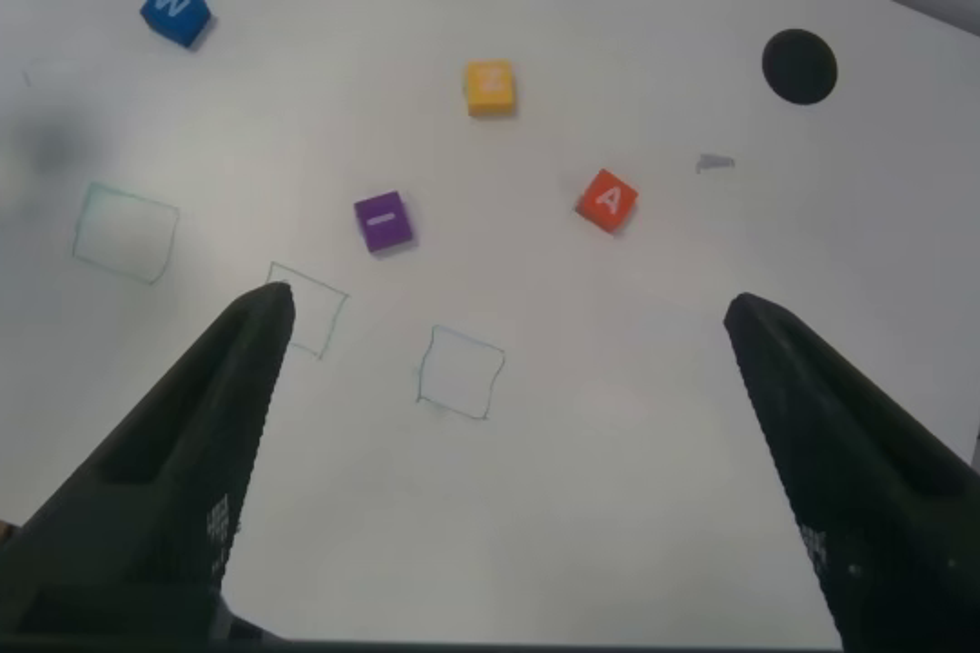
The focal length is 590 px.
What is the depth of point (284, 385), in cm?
36.9
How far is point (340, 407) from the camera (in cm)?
37.1
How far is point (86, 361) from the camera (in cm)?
35.8
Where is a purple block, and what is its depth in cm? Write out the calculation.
Pixel: (382, 214)
Opposite edges: (375, 197), (391, 245)
Apparent size = √((391 − 375)² + (245 − 197)²) = 51 px
True size ≈ 3.2 cm
Depth = focal length × true size ÷ apparent size = 590 × 3.2 ÷ 51 = 37.0 cm
